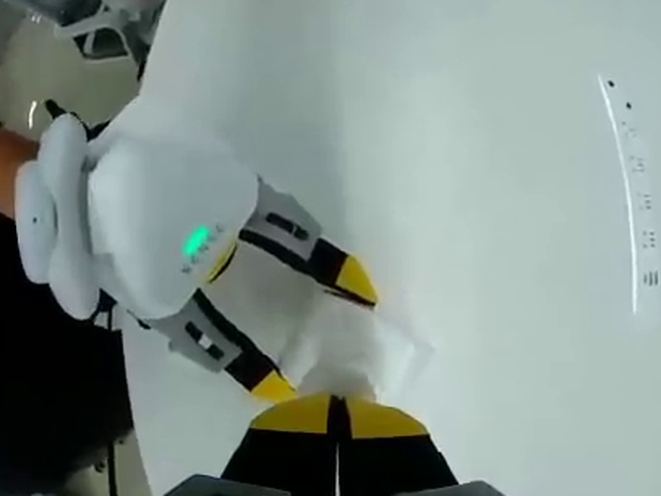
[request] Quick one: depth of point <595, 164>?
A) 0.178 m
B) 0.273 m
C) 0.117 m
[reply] B
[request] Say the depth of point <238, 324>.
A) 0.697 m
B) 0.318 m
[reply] B
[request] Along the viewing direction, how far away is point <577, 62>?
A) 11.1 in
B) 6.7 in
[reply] A
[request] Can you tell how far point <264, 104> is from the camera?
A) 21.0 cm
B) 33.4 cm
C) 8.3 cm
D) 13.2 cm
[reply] B
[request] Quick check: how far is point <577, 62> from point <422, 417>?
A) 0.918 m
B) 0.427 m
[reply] B
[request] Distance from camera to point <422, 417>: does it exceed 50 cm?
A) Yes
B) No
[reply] B
